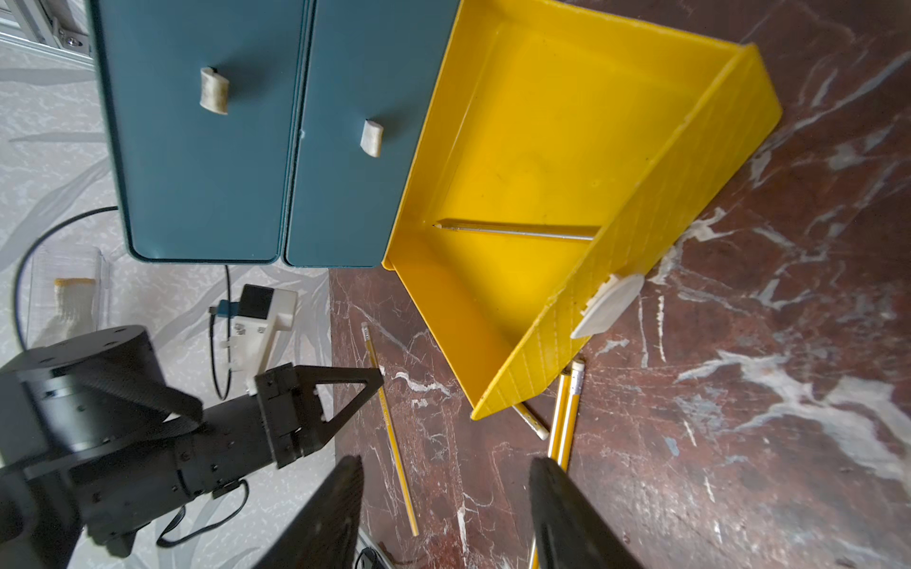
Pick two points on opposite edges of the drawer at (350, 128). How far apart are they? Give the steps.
Real size ≈ 6.7 cm
Edge pixels: (302, 121), (418, 139)
Size in pixels = √((418 − 302)² + (139 − 121)²) = 117 px
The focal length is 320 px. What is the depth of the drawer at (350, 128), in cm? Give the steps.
Distance from the camera = focal length × real size / size in pixels = 320 × 6.7 / 117 = 18.3 cm
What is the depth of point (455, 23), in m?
0.18
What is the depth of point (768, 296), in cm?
13.6
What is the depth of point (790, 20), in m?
0.13
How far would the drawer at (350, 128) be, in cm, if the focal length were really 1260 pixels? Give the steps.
Distance from the camera = focal length × real size / size in pixels = 1260 × 6.7 / 117 = 72.2 cm
